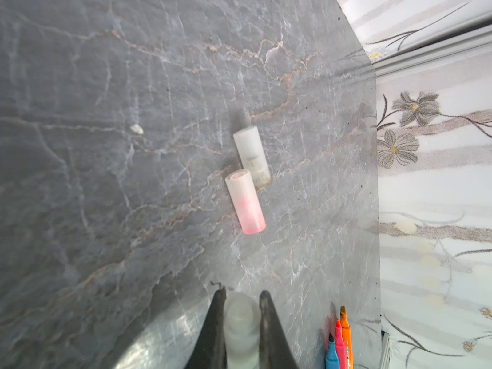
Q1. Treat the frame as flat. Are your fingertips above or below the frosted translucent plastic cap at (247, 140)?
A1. The fingertips appear below the frosted translucent plastic cap at (247, 140) in the frame.

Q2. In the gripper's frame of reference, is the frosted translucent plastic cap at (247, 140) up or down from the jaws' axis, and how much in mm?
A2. I'd say 53 millimetres up.

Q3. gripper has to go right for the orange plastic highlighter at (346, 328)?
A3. Yes

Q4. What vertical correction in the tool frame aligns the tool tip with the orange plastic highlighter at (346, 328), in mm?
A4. The TCP, moving up or down in the tool frame to center on the orange plastic highlighter at (346, 328), needs to go 194 millimetres down.

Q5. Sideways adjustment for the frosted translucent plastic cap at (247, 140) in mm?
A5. 4 millimetres right to line up with the frosted translucent plastic cap at (247, 140).

